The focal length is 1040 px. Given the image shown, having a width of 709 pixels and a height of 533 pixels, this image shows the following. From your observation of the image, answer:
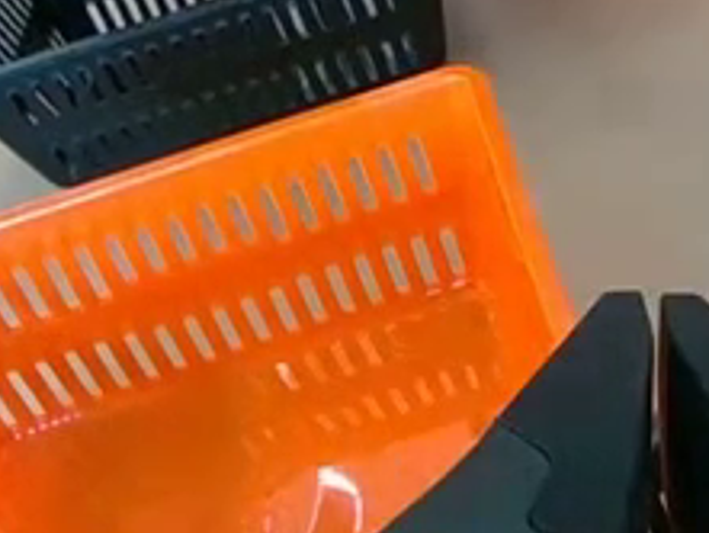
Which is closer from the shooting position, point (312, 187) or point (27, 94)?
point (312, 187)

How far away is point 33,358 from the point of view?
26.0 centimetres

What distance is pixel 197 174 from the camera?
0.766ft

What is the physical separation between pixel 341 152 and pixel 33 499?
0.108m

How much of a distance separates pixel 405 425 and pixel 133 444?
6.7 centimetres

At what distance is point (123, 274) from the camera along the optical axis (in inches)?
9.76

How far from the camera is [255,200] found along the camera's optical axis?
0.781 ft

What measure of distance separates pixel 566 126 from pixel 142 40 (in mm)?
120

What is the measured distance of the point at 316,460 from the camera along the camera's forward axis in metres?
0.241

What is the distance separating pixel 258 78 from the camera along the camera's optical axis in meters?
0.314

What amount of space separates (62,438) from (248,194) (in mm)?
80

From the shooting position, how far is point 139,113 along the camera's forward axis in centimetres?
31.9

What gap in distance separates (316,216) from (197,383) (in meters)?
0.055

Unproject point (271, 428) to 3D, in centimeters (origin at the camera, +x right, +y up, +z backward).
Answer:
(-1.8, -3.6, -25.1)

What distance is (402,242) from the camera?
0.246 meters

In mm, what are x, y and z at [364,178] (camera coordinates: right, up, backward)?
(3, 20, -236)

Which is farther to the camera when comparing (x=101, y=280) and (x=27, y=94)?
(x=27, y=94)

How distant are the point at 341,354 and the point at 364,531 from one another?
0.155ft

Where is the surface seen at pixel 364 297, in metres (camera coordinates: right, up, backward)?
(0.003, -0.007, -0.255)

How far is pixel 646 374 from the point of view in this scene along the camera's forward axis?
0.082 meters
